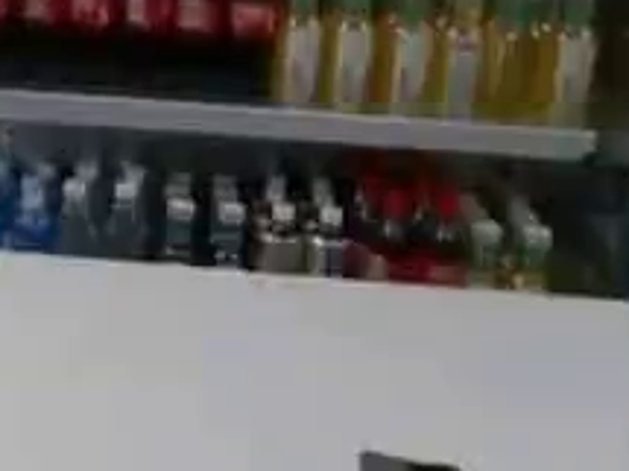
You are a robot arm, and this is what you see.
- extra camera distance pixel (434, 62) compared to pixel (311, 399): 35 inches
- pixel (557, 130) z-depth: 55 inches
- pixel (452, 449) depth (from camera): 18 inches
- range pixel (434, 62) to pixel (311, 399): 37 inches
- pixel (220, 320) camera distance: 22 inches
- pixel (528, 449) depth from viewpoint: 18 inches
